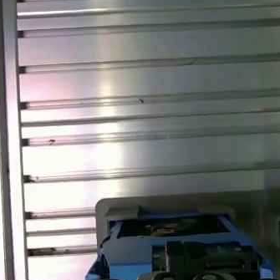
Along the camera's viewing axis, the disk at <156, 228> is 0.294 m out.
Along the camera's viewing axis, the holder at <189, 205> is 0.358 m out.
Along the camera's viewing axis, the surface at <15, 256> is 0.370 m out.
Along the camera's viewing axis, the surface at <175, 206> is 0.359 m out.
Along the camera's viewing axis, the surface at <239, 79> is 0.358 m out.
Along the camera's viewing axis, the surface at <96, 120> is 0.367 m out.
